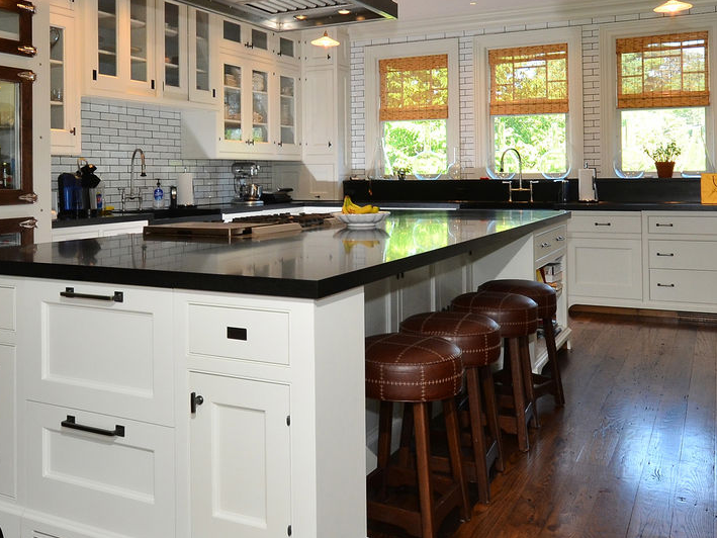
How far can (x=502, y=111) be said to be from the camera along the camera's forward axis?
24.6 feet

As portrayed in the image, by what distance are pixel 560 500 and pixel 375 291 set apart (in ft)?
3.25

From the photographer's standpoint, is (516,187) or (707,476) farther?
(516,187)

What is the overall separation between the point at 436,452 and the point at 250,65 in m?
4.44

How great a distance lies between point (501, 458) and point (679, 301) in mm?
3723

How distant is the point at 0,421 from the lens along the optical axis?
2.53m

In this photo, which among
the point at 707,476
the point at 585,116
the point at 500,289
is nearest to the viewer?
the point at 707,476

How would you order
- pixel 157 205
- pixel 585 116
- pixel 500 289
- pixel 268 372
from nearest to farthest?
pixel 268 372
pixel 500 289
pixel 157 205
pixel 585 116

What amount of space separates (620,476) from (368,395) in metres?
1.18

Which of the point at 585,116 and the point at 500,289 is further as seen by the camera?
the point at 585,116

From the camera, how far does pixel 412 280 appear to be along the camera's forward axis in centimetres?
347

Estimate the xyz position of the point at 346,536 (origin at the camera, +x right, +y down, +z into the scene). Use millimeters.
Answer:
(-38, 702, 2210)

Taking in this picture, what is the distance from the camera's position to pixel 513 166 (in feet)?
24.8

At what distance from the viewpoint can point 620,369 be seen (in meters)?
4.83

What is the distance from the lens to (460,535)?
266 cm

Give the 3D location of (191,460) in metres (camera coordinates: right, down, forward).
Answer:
(-0.46, 0.51, 2.20)

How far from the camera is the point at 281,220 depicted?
3.74 metres

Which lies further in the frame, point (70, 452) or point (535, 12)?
point (535, 12)

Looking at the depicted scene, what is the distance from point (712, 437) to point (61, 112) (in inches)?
163

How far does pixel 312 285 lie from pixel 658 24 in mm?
6017

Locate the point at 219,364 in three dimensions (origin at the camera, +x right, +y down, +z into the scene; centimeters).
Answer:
(-37, 24, 212)

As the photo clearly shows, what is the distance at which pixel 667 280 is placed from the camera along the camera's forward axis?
21.2ft

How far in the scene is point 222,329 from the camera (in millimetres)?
2105
